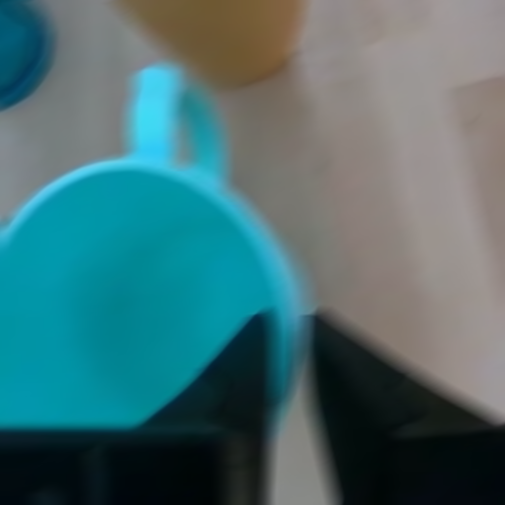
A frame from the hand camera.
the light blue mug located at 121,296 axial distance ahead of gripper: 39 mm
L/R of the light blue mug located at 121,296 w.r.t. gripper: left
